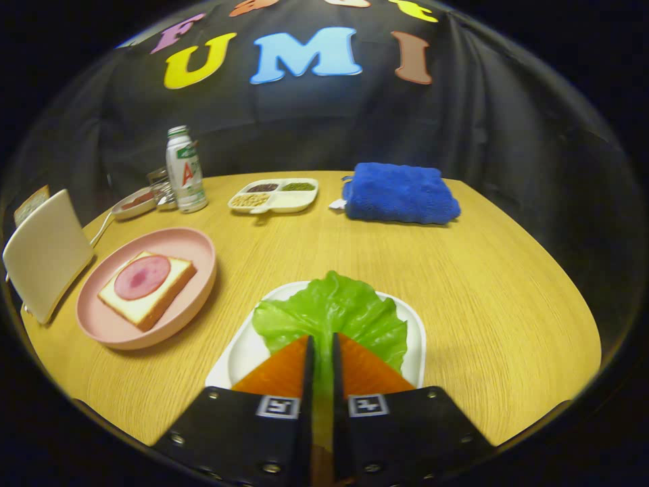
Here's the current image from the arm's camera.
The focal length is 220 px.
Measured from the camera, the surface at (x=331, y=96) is 22.4 inches away.
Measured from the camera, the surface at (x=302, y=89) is 21.7 inches away.
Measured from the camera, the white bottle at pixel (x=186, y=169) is 14.0 inches away.
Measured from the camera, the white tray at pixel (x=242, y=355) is 5.7 inches away.
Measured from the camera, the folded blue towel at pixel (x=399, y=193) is 13.0 inches away.
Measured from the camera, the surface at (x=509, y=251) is 10.1 inches away.
